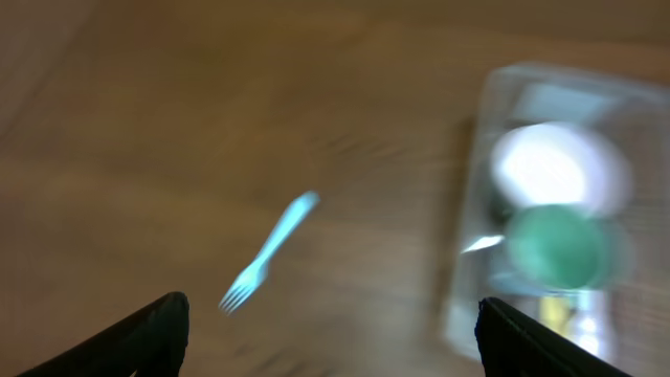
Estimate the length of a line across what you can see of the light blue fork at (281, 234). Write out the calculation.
Actual size ≈ 17.9 cm
Endpoints: (226, 312), (313, 192)
Size in pixels = √((313 − 226)² + (312 − 192)²) = 148 px
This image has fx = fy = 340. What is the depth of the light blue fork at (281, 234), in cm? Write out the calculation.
Depth = focal length × actual size / size in pixels = 340 × 17.9 / 148 = 41.1 cm
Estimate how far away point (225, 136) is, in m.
0.493
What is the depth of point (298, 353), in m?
0.371
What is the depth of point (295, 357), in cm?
37.0
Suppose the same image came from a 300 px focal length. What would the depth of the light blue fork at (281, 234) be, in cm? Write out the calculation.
Depth = focal length × actual size / size in pixels = 300 × 17.9 / 148 = 36.3 cm
